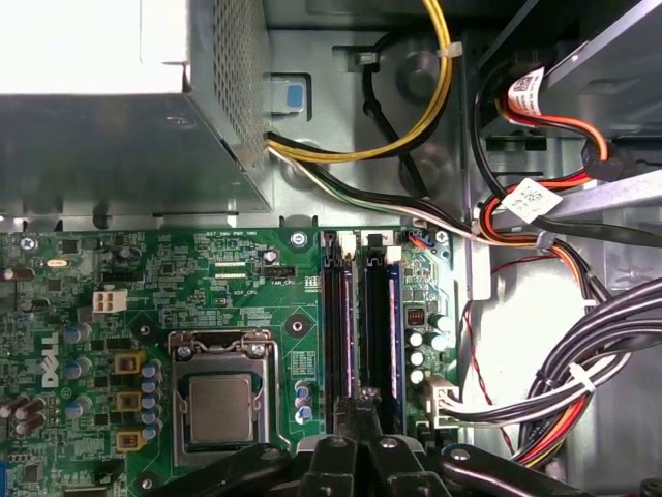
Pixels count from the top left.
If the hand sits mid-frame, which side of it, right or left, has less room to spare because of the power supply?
left
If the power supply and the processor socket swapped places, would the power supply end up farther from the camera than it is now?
yes
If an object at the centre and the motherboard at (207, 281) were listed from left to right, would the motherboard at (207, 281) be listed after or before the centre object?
before
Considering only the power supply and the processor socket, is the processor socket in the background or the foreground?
the background
